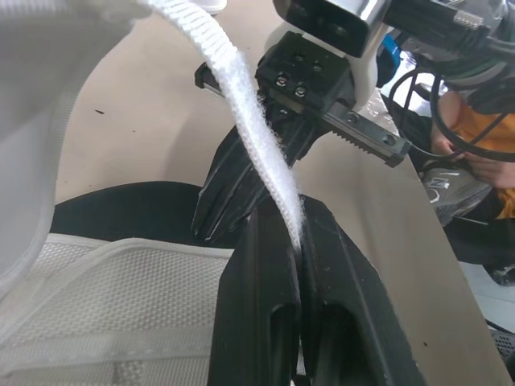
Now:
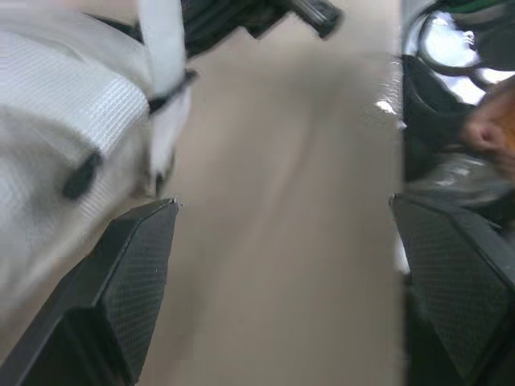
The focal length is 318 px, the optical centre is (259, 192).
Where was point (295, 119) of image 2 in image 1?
[350, 216]
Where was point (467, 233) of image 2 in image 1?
on the gripper
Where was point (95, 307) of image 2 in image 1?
on the gripper
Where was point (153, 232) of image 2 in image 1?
on the gripper
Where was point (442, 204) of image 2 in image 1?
on the gripper
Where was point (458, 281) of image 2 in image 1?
on the gripper
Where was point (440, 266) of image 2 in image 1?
on the gripper
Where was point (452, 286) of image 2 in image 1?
on the gripper
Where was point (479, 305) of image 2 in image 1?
on the gripper
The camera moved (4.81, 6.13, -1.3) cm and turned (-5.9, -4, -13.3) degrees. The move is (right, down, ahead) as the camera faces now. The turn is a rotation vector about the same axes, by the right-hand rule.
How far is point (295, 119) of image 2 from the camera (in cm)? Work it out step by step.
Same point in image 1: (350, 216)
Lens distortion: small
Without the rotation = (350, 216) rotated by (5.9, 4, 13.3) degrees = (369, 207)
Parallax in y = 207 − 119 = 88 px
Pixels from centre = 207 − 192 = 15 px
Depth = (focal length × move down − pixels from centre × move ahead) ÷ parallax = (318 × 6.13 − 15 × (-1.3)) ÷ 88 = (1949.34 − (-19.5)) ÷ 88 = 1968.84 ÷ 88 = 22.4 cm
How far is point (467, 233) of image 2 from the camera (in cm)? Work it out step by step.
Same point in image 1: it moves with the camera, so can't triangulate
Depth by eye ≈ 6.8 cm
